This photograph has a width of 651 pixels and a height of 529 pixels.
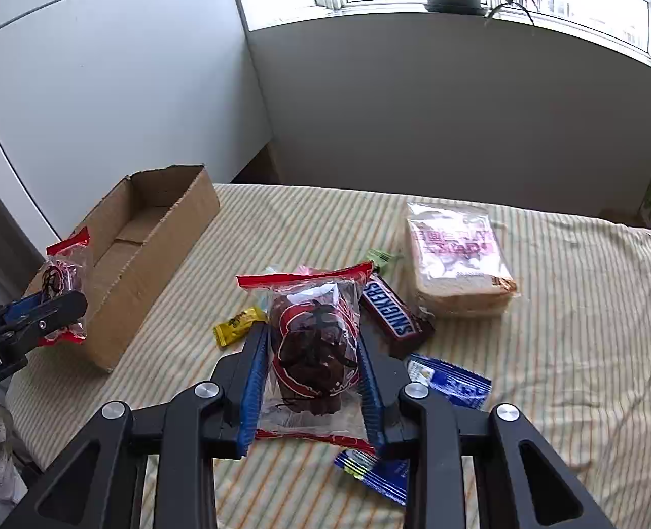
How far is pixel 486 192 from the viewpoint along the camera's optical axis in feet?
2.367

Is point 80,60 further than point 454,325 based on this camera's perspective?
Yes

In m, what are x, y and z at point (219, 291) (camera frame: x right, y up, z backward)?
(-0.103, -0.027, -0.293)

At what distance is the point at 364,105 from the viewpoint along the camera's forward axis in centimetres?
67.1

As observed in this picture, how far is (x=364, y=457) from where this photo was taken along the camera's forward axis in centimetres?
16.6

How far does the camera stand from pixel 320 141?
30.98 inches

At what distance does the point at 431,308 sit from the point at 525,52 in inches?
24.32

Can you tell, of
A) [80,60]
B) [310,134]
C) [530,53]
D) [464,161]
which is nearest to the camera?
[80,60]

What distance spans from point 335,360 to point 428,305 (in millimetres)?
137

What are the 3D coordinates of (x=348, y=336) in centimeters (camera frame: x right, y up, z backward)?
(0.8, -2.4, -10.5)

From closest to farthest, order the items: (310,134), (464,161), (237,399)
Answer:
(237,399), (464,161), (310,134)

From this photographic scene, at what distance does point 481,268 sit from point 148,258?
0.970 feet

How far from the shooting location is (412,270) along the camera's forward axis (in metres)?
0.242

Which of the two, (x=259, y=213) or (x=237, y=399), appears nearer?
(x=237, y=399)

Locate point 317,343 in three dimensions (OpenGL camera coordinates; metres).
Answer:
(-0.002, -0.026, -0.102)

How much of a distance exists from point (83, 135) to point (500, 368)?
56.9 cm

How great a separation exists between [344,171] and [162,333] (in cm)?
68.9

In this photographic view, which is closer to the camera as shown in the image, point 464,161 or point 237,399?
point 237,399

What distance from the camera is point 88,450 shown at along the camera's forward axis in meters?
0.047

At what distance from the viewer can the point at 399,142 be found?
28.05 inches

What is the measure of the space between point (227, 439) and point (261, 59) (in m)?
0.820

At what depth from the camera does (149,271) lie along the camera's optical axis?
276 millimetres

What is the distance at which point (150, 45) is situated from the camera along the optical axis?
385 mm
